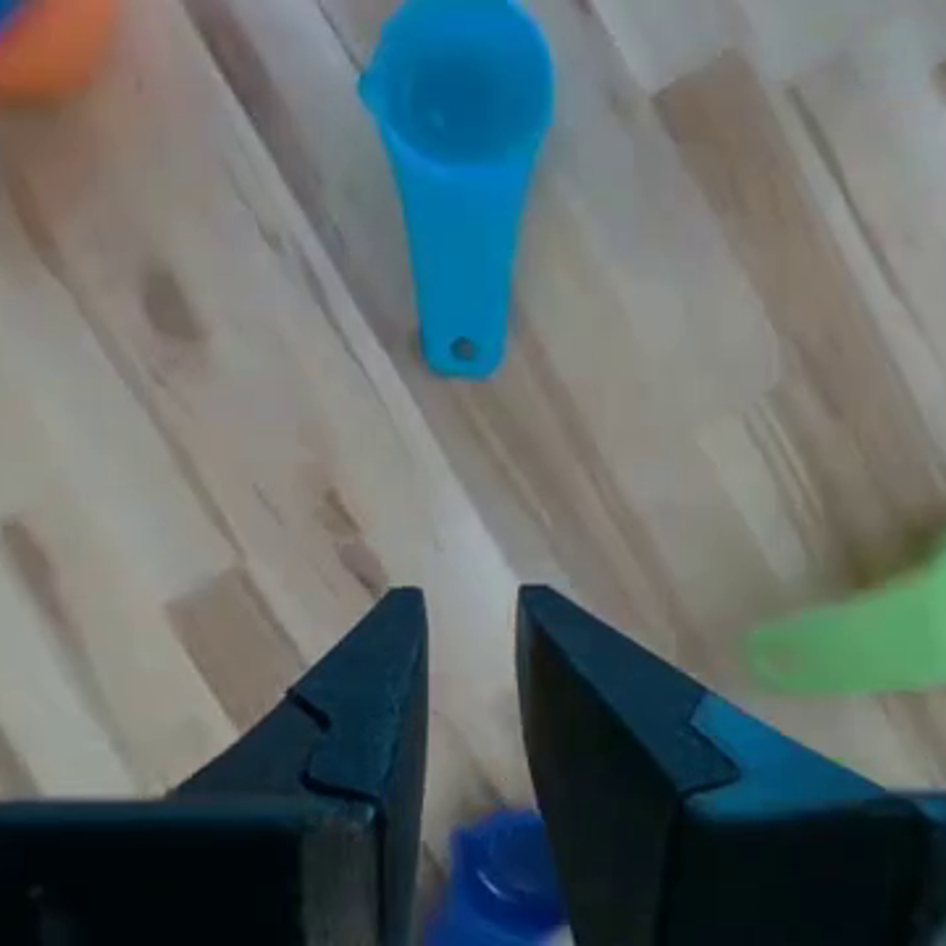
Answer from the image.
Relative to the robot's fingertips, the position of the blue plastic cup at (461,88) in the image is higher.
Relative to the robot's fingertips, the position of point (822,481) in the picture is higher.
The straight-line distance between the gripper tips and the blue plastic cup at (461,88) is 25 cm.
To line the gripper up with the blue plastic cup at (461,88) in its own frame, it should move 1 cm to the right and 8 cm up.
